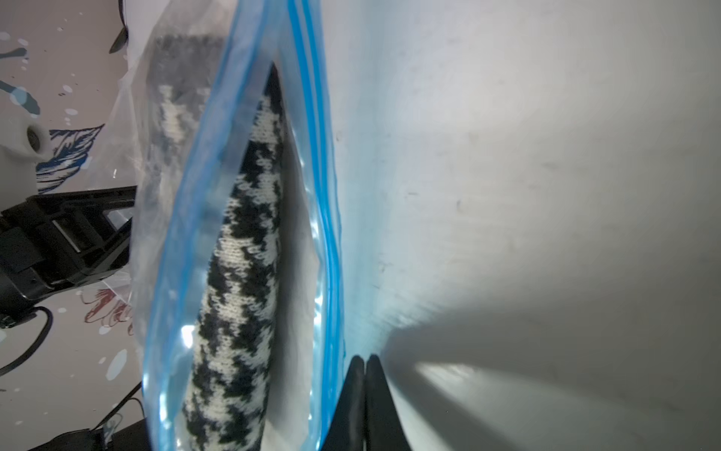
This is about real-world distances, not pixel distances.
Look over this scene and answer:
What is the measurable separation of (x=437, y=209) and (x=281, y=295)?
0.351 feet

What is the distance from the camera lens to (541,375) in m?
0.06

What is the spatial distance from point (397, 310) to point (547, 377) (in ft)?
0.15

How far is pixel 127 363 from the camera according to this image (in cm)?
59.2

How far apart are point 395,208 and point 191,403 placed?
13.4 centimetres

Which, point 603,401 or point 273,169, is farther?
point 273,169

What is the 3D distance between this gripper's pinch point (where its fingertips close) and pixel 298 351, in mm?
58

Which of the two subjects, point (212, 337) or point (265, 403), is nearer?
point (212, 337)

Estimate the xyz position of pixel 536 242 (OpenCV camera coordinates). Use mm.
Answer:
(43, 4, 61)

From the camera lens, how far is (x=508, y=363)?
6.9cm

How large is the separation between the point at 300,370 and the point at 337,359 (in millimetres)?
39

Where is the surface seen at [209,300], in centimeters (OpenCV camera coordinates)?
(-6.7, 3.2, 11.2)

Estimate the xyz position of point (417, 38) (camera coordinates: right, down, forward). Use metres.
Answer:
(0.017, -0.050, 0.074)

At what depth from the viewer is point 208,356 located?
11.7 centimetres

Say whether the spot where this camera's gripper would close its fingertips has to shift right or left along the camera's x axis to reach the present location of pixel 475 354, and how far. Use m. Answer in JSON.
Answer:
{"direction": "right", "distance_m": 0.034}

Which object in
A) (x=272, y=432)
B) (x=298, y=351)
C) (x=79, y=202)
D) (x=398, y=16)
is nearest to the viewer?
(x=398, y=16)

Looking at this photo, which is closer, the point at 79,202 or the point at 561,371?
the point at 561,371

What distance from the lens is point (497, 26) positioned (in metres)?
0.06

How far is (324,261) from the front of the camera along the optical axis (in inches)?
4.40

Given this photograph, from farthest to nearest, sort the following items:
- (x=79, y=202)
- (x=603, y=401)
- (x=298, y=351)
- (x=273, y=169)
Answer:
1. (x=79, y=202)
2. (x=298, y=351)
3. (x=273, y=169)
4. (x=603, y=401)

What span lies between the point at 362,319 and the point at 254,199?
2.49 inches

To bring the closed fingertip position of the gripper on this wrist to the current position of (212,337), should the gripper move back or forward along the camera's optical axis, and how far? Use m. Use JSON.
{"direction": "forward", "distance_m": 0.021}

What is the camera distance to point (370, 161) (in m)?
0.09

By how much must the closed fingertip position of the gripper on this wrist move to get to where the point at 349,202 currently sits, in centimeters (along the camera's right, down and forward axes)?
(-0.5, -5.8, 0.6)

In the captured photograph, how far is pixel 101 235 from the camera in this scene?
0.662 feet

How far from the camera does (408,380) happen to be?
92mm

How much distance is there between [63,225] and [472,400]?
277 millimetres
